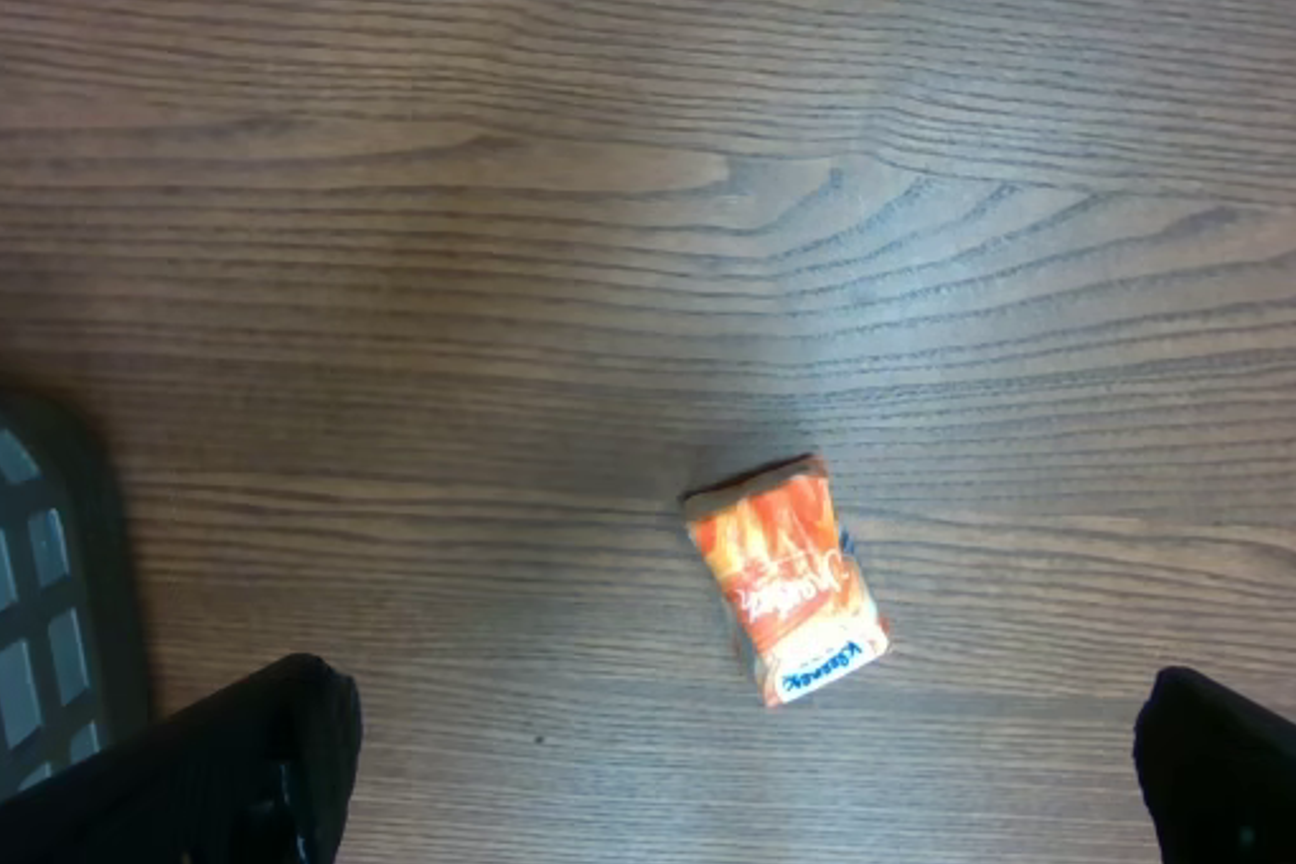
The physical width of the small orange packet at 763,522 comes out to 4.4cm.
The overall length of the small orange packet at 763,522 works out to 7.7cm.
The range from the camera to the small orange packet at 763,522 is 27.5cm.
